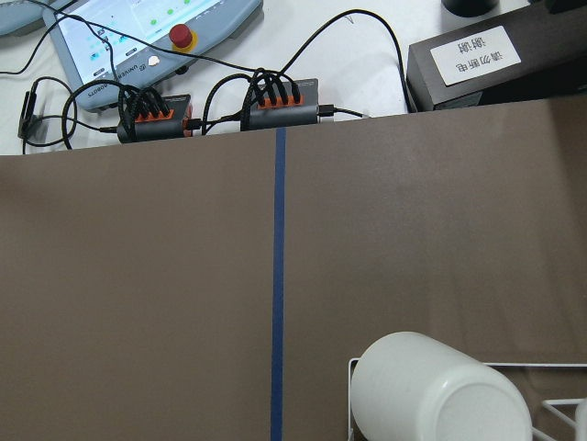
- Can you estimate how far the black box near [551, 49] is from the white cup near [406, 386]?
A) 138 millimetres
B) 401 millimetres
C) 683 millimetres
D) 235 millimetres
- B
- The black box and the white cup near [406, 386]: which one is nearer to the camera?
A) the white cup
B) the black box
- A
